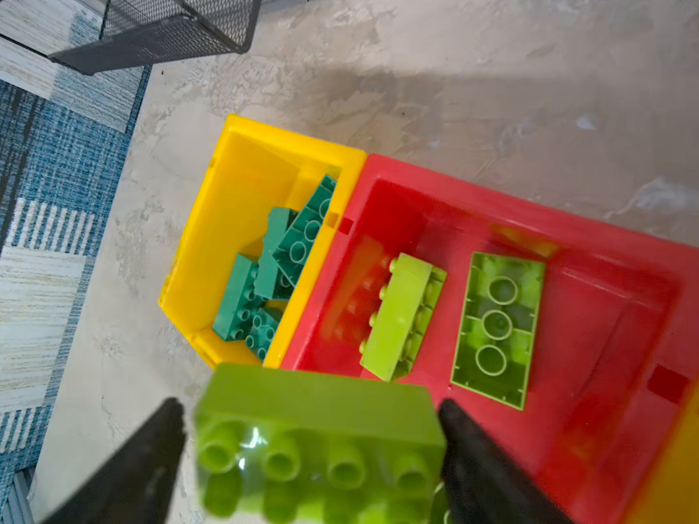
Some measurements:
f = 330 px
Determine if the red container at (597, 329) is positioned left of the end effector. -> no
Which side would I find the yellow bin at (267, 168) on relative to my fingers, left or right? -> left
Estimate how far from the lens the red container is. -> 0.153 m
How far must I push the gripper forward so the fingertips line up with the yellow bin at (267, 168)? -> 0.187 m
